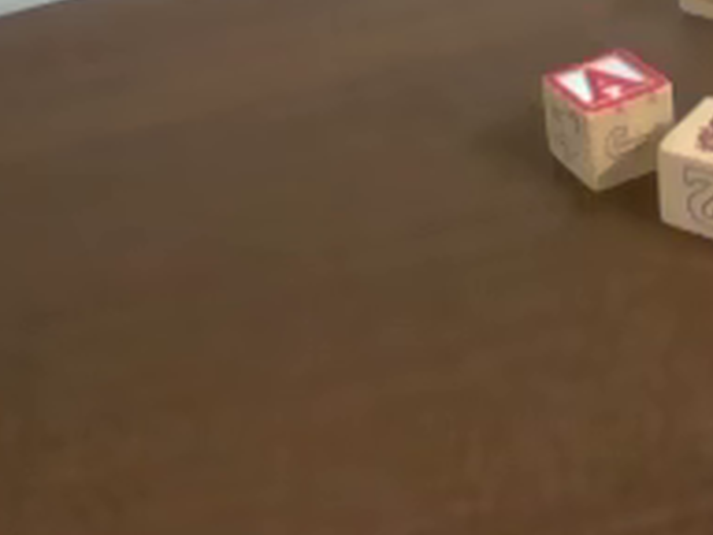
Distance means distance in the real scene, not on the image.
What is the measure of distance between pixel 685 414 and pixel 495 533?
2.36 inches

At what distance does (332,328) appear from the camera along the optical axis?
372 millimetres

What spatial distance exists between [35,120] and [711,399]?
0.305 m

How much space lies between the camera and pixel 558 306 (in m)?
0.364

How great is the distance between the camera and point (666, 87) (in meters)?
0.389

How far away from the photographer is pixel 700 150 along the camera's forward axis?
36.1 centimetres

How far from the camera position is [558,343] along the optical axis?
0.352 metres

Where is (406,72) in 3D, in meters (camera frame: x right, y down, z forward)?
(0.019, -0.078, 0.483)

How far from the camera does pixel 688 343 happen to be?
344 mm

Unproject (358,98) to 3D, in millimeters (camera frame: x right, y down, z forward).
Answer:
(0, -67, 475)

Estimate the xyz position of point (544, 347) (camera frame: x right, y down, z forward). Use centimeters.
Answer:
(5.0, 2.1, 35.1)

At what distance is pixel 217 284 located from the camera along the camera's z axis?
397mm

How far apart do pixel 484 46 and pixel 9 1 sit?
262 millimetres

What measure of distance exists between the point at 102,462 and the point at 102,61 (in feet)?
0.826

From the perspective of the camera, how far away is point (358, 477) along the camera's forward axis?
32.5 centimetres

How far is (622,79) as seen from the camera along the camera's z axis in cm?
39.6

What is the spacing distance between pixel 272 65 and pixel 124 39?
0.088m
